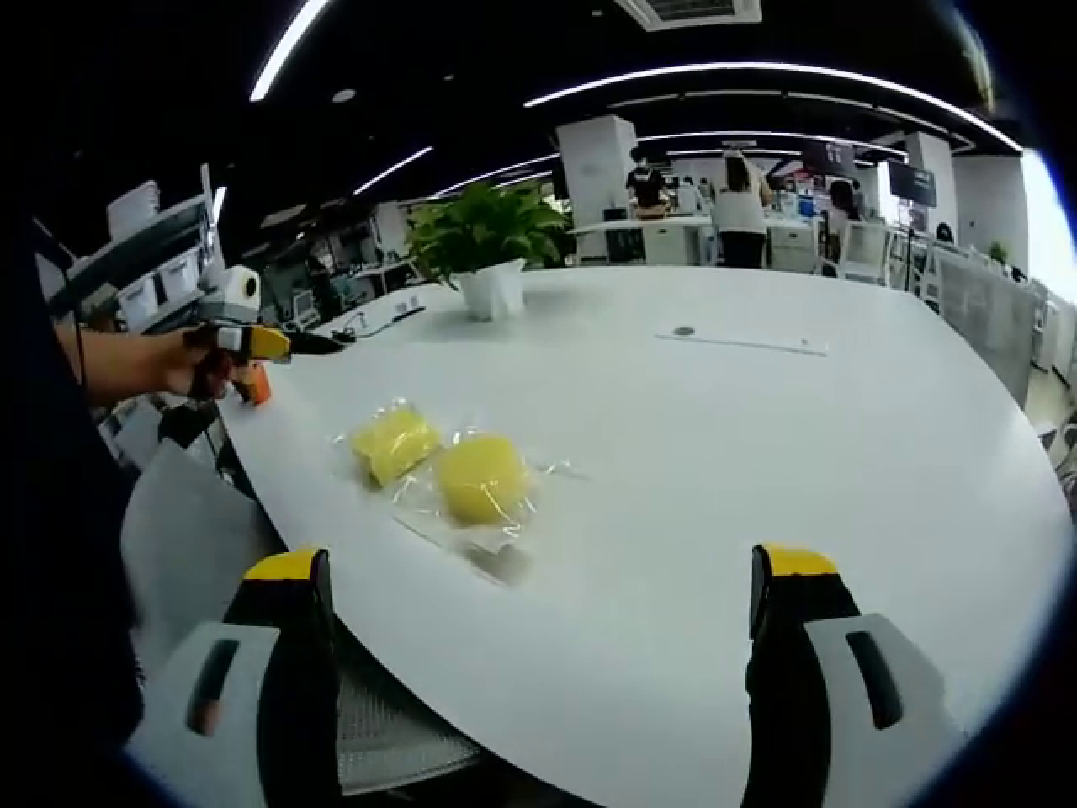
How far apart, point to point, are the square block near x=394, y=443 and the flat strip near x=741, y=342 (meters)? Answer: The segment joining the square block near x=394, y=443 and the flat strip near x=741, y=342 has a length of 0.512m.
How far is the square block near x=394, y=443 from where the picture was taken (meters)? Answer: The estimated depth of the square block near x=394, y=443 from the camera is 0.368m.
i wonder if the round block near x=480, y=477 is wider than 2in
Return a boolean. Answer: true
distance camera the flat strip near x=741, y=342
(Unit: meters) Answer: The camera sees the flat strip near x=741, y=342 at a depth of 0.493m.
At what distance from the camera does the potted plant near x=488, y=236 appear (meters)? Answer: In camera coordinates, the potted plant near x=488, y=236 has a depth of 0.685m.
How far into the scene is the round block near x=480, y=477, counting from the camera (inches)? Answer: Measured from the camera, the round block near x=480, y=477 is 11.2in away.
